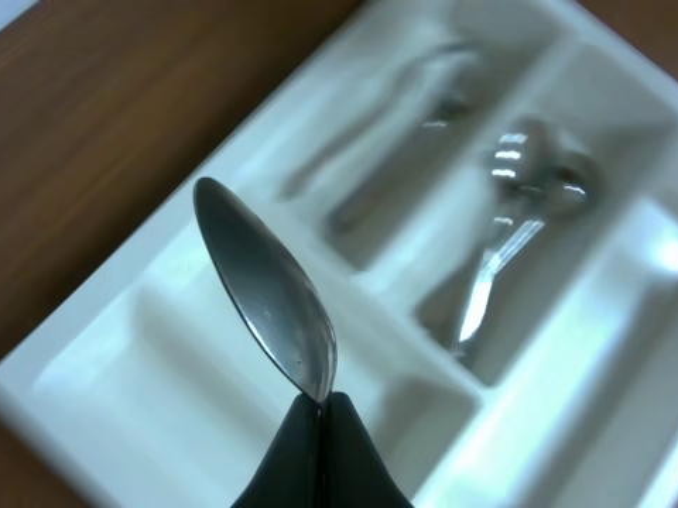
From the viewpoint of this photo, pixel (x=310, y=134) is 12.8 inches away.
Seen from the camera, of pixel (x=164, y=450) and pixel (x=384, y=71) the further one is pixel (x=384, y=71).
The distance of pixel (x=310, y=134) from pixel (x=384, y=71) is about 3.2 inches.
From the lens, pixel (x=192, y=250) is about 11.6 inches away.
